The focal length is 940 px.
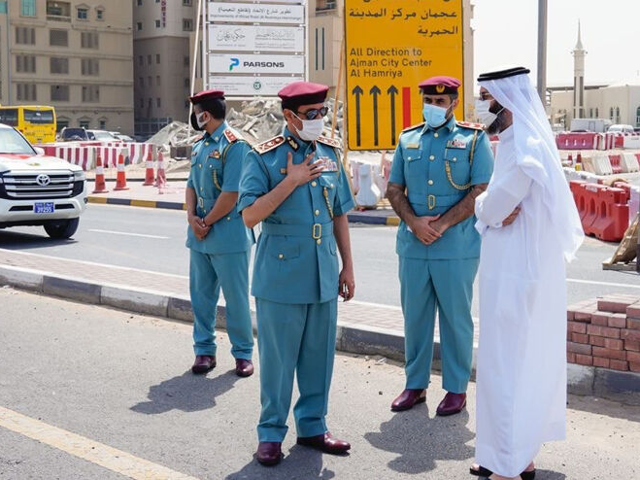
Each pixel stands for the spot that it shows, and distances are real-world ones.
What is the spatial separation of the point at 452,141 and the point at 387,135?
1206 cm

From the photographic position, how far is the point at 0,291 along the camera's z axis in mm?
9141

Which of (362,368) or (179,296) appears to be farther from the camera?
(179,296)

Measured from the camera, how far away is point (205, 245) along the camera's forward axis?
6.15 metres

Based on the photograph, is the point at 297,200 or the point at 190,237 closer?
the point at 297,200

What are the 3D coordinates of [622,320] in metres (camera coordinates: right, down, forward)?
(1.74, 0.46, 5.41)

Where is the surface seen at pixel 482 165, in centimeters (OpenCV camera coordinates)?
(92, -42, 530)

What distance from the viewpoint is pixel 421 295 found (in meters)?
5.34

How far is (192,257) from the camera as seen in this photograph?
637cm

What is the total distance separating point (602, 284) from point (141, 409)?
6.08m

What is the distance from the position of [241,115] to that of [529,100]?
129 feet

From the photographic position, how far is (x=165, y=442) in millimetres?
4815

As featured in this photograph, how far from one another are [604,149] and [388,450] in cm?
5693

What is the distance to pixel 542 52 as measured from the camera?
15497 millimetres

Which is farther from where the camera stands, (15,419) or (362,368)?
(362,368)

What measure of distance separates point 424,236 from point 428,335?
1.95 ft

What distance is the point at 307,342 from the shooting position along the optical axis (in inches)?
183

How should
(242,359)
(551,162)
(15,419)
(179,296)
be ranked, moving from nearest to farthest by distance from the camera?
1. (551,162)
2. (15,419)
3. (242,359)
4. (179,296)

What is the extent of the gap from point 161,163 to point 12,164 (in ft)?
43.7

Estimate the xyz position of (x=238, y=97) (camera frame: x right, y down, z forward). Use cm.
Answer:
(-296, -516, 3392)

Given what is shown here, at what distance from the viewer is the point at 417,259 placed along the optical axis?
210 inches

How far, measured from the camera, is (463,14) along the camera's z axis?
17.7 meters

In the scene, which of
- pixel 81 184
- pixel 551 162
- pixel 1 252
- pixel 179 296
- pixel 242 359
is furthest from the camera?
pixel 81 184
